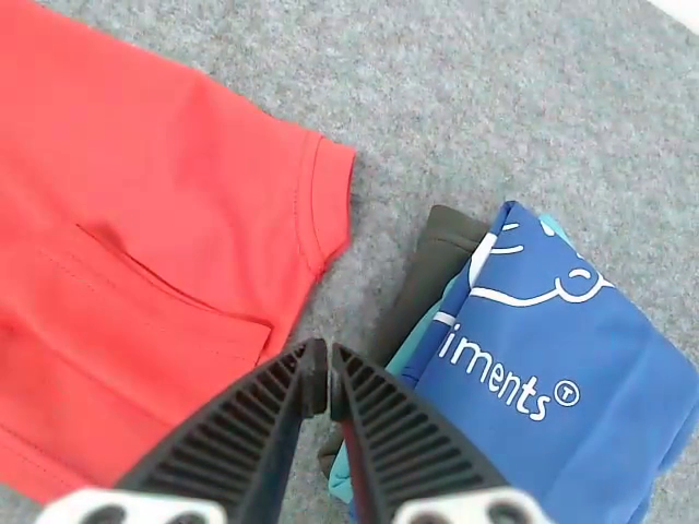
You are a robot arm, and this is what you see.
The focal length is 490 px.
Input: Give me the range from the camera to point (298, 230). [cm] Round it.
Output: ~22cm
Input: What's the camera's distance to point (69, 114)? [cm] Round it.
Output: ~21cm
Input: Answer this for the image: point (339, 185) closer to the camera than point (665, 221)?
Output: yes
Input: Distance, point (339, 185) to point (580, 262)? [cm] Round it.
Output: ~12cm
